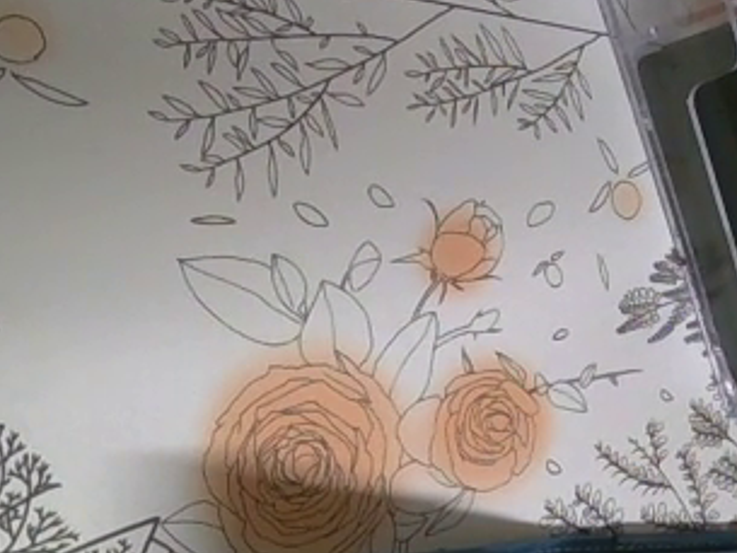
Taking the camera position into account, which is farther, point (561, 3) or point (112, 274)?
point (561, 3)

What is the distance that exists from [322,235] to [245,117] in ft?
0.09

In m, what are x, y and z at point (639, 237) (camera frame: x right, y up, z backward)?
(0.065, 0.009, -0.222)

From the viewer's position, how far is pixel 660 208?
0.23 metres

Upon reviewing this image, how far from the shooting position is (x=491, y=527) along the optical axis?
0.655 feet

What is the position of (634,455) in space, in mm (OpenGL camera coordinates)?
(64, -43, -218)

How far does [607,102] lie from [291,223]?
0.279 feet

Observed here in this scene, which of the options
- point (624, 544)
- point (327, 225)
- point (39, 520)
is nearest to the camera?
point (39, 520)

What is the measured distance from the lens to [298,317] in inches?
7.18

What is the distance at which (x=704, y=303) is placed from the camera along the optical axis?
9.04 inches

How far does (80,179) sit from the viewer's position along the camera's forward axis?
0.17m

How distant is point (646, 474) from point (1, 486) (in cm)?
14.1

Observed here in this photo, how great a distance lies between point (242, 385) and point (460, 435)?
0.160 ft

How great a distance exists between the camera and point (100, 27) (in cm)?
16.9

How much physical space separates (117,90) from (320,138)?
0.124ft

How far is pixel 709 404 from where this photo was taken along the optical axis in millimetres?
230

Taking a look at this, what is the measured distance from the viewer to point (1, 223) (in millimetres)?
161

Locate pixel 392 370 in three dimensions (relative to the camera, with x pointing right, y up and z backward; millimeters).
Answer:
(5, -19, -191)

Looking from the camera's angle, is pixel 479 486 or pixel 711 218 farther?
pixel 711 218

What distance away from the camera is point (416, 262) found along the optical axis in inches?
7.65

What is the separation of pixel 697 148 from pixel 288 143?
98mm

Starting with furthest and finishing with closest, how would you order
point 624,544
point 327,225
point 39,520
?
point 624,544
point 327,225
point 39,520

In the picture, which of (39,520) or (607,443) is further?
(607,443)
